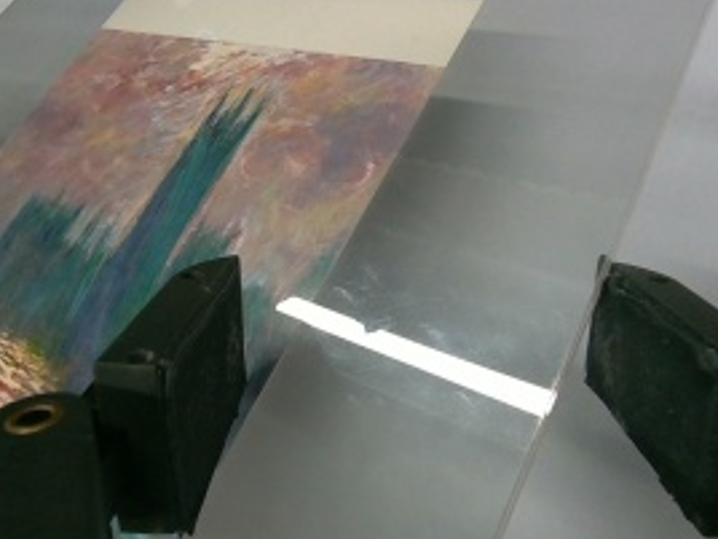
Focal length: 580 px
dist the point at column 89, row 347 to the painting at column 135, row 167?

~0.053 metres

Which is more close to camera, the point at column 521, row 441 or the point at column 103, row 191?

The point at column 521, row 441, I think.

depth of the painting at column 135, row 167

It's about 0.151 metres away.

Is distance camera to the point at column 89, row 347 smaller than 0.2 metres? Yes or no?

yes

